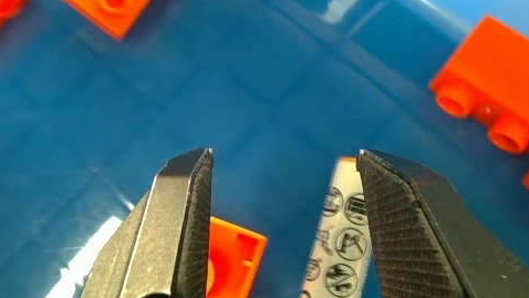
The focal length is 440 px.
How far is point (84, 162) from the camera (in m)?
0.133
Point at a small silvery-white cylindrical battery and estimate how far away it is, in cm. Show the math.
Location: (338, 256)
Opposite edges: (312, 251), (367, 264)
Apparent size = sqrt((367 - 312)^2 + (264 - 251)^2) = 57 px
Real size ≈ 1.4 cm
Depth = focal length * real size / apparent size = 440 * 1.4 / 57 = 10.8 cm
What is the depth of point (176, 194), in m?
0.077
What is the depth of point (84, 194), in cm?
13.1
